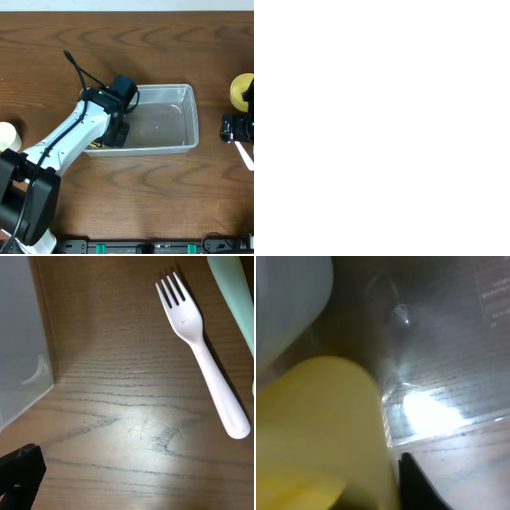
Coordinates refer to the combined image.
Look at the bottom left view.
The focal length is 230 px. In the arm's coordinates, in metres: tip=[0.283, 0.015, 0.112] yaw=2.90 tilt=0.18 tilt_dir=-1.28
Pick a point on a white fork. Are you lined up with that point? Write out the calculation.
White fork: pixel (204, 362)
Where the gripper would land: (162, 382)
Offset right in the image ≈ 0.037 m
Offset up in the image ≈ 0.022 m
Image right, in the arm's axes = (cos(yaw), sin(yaw)) = (cos(2.90), sin(2.90)) = (-0.971, 0.239)
Image up, in the arm's axes = (-sin(yaw), cos(yaw)) = (-0.239, -0.971)
Move = offset right · image right + offset up · image up = 0.037 · (-0.971, 0.239) + 0.022 · (-0.239, -0.971) = (-0.041, -0.013) m
Target = tip + move = (0.283, 0.015) + (-0.041, -0.013) = (0.242, 0.002) m
Length of the move = √((-0.041)² + (-0.013)²) = 0.043 m
Lined up (within 0.02 m)? 0.043 ≥ 0.02, so no
